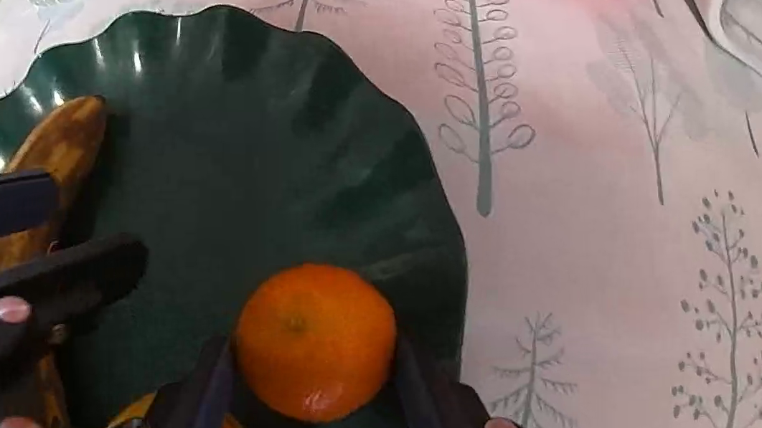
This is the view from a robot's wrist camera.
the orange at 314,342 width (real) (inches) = 1.7
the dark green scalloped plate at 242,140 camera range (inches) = 6.5
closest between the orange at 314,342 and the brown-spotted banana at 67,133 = orange
